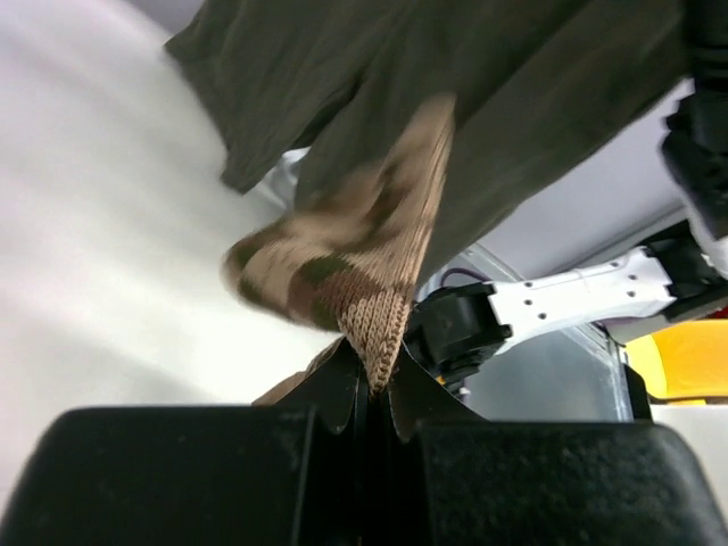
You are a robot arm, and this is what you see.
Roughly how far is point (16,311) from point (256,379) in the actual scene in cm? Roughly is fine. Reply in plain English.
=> ~20 centimetres
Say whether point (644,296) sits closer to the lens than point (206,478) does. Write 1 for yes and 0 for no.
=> 0
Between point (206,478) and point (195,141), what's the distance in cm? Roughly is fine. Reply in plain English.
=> My estimate is 56 centimetres.
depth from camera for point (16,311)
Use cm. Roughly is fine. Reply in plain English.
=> It's roughly 34 centimetres from the lens.
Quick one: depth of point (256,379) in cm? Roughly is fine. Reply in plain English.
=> Close to 43 centimetres.
